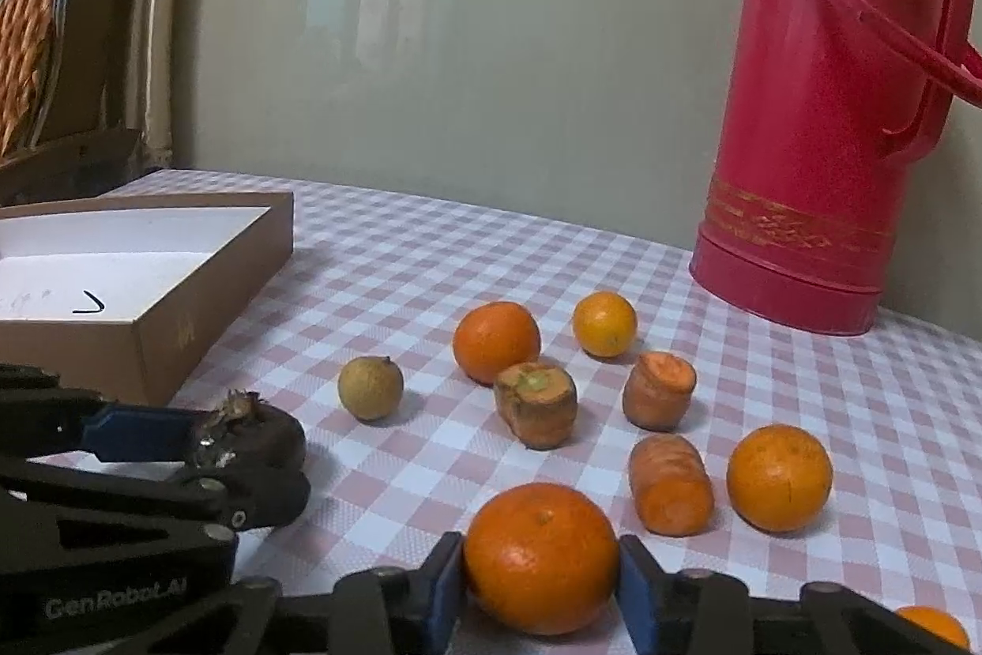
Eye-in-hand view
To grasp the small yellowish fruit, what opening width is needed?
2.7 cm.
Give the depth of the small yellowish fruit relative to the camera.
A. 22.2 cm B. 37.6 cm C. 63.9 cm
A. 22.2 cm
